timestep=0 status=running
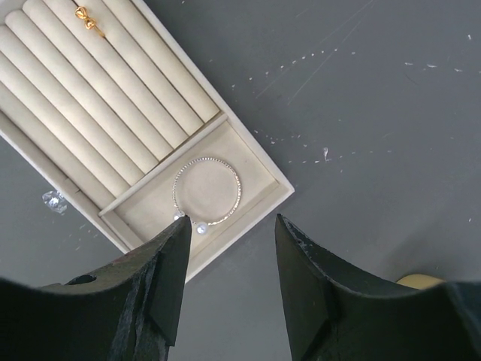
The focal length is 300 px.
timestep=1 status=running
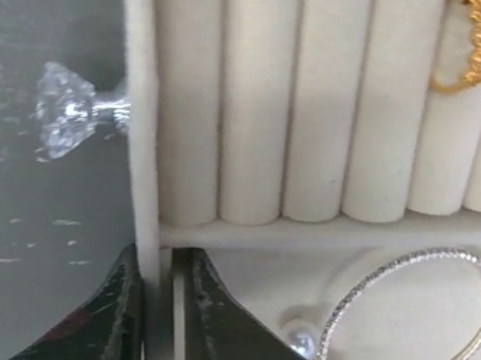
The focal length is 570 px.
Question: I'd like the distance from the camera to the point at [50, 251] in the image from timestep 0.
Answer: 24.5 cm.

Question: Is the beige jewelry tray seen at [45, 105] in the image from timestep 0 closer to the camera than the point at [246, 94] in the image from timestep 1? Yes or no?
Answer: No.

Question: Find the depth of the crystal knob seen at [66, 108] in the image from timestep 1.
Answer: 12.8 cm.

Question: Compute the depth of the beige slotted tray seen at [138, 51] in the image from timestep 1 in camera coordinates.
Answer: 10.9 cm.

